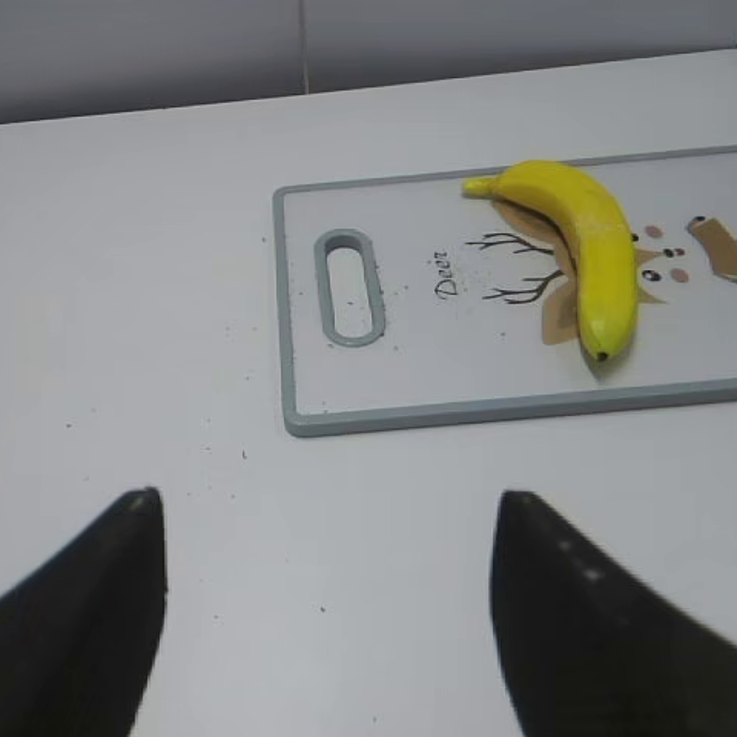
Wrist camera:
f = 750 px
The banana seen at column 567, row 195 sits 42.9 cm from the gripper's fingertips.
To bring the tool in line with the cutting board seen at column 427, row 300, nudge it right.
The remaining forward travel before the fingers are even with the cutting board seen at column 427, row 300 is 36.1 cm.
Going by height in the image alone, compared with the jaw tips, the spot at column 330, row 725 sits lower.
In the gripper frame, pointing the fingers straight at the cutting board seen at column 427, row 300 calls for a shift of 7.0 cm right and 7.1 cm down.
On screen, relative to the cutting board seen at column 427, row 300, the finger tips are lower.
